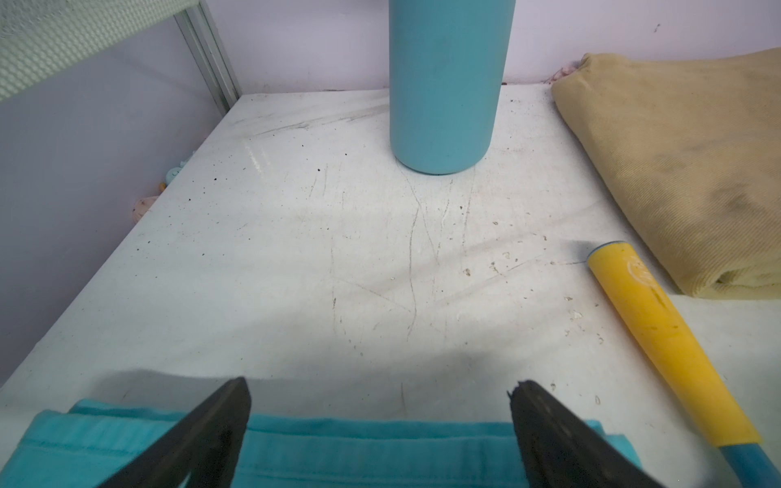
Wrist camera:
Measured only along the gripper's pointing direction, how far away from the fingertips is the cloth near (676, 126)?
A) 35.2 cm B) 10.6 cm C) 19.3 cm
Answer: C
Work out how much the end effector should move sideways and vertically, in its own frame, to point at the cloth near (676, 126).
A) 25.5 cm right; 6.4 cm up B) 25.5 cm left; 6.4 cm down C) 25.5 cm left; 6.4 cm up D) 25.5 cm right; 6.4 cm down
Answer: A
